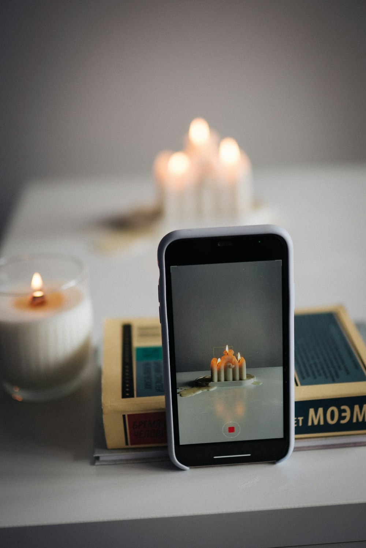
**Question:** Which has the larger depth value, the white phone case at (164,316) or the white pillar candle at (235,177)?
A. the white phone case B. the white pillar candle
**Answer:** B. the white pillar candle

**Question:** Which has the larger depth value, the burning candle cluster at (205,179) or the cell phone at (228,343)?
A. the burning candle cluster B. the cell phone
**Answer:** A. the burning candle cluster

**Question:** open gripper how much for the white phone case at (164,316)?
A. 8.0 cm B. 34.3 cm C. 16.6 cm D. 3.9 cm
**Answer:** A. 8.0 cm

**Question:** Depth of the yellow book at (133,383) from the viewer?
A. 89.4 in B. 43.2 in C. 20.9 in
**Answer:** C. 20.9 in

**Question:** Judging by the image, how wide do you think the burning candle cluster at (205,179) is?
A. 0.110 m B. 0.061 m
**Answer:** A. 0.110 m

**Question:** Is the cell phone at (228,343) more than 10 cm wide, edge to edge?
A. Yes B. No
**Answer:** B. No

